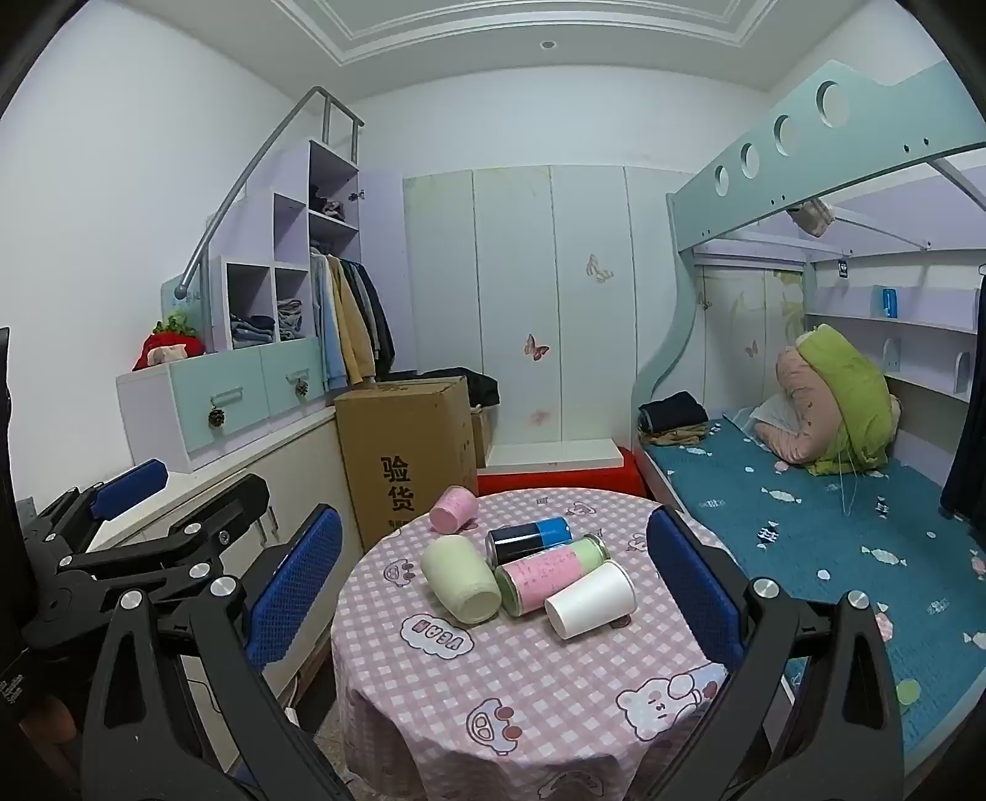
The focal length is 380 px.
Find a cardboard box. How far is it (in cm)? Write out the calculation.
Location: (480, 418)
Edge pixels: (481, 408), (481, 467)
Size in the image = 467 - 408 = 59 px
Real size ≈ 26.8 cm
Depth = focal length · real size / size in the image = 380 · 26.8 / 59 = 172.6 cm
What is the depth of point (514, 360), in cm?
191.3
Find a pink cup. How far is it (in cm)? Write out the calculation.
Location: (456, 507)
Edge pixels: (434, 529), (471, 492)
Size in the image = √((471 - 434)² + (529 - 492)²) = 52 px
Real size ≈ 8.9 cm
Depth = focal length · real size / size in the image = 380 · 8.9 / 52 = 65.0 cm
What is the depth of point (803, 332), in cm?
164.0
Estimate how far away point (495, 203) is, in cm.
174.9
